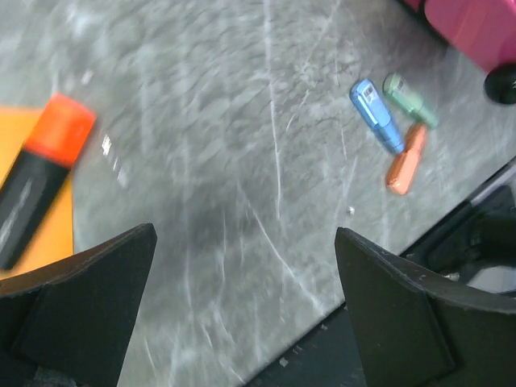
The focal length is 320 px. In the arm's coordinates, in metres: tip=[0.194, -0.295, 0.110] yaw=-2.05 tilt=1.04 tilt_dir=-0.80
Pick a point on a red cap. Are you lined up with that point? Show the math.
Red cap: at (60, 133)
Where the gripper would land, going straight down: (186, 227)
Error right in the picture ~ -0.083 m
Error up in the picture ~ 0.055 m
Picture right, in the arm's axes = (cos(yaw), sin(yaw)) = (cos(-2.05), sin(-2.05)) = (-0.461, -0.887)
Picture up, in the arm's axes = (-sin(yaw), cos(yaw)) = (0.887, -0.461)
Move = error right * picture right + error up * picture up = -0.083 * (-0.461, -0.887) + 0.055 * (0.887, -0.461) = (0.087, 0.048) m
New position = tip + move = (0.194, -0.295) + (0.087, 0.048) = (0.281, -0.247) m
Length of the move = sqrt(0.087**2 + 0.048**2) = 0.099 m
Lined up (within 0.02 m)? 0.099 >= 0.02, so no
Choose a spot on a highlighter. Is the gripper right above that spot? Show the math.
Highlighter: at (47, 156)
Where the gripper would land, going straight down: (186, 227)
Error right in the picture ~ -0.089 m
Error up in the picture ~ 0.041 m
Picture right, in the arm's axes = (cos(yaw), sin(yaw)) = (cos(-2.05), sin(-2.05)) = (-0.461, -0.887)
Picture up, in the arm's axes = (-sin(yaw), cos(yaw)) = (0.887, -0.461)
Move = error right * picture right + error up * picture up = -0.089 * (-0.461, -0.887) + 0.041 * (0.887, -0.461) = (0.077, 0.060) m
New position = tip + move = (0.194, -0.295) + (0.077, 0.060) = (0.271, -0.235) m
Length of the move = sqrt(0.077**2 + 0.060**2) = 0.098 m
Lined up (within 0.02 m)? 0.098 >= 0.02, so no
